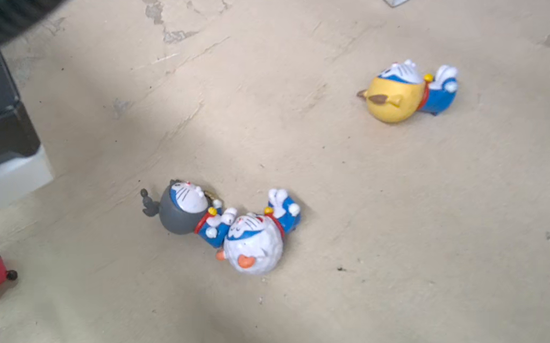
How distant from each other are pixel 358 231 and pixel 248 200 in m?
0.062

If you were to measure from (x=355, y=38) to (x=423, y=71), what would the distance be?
0.048 meters

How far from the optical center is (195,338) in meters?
0.184

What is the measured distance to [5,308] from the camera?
18.7cm

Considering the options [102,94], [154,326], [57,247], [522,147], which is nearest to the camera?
[154,326]

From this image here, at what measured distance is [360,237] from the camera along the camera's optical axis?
0.211 meters

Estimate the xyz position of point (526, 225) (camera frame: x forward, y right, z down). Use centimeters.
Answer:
(21.4, 11.9, 2.7)

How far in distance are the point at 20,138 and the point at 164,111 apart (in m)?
0.154

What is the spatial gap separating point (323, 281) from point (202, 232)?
6.8cm

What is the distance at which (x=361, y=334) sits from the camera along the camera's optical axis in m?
0.187

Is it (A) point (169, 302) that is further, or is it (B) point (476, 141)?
(B) point (476, 141)

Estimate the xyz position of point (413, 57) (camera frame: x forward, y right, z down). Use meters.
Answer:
(0.268, 0.082, -0.065)

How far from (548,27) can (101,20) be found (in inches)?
12.20

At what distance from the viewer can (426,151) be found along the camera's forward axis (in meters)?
0.236

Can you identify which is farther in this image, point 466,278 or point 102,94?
point 102,94

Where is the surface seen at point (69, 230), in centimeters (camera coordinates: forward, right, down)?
(21.2, -13.4, 3.5)

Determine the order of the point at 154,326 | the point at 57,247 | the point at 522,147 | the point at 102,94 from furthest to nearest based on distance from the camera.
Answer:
the point at 102,94 → the point at 522,147 → the point at 57,247 → the point at 154,326

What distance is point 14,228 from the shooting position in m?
0.212

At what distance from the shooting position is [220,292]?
0.195m

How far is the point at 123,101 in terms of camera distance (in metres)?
0.261

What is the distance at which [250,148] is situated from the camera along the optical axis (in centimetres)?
23.9

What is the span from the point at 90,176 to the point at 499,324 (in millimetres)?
238

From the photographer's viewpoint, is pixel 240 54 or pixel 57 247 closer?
pixel 57 247
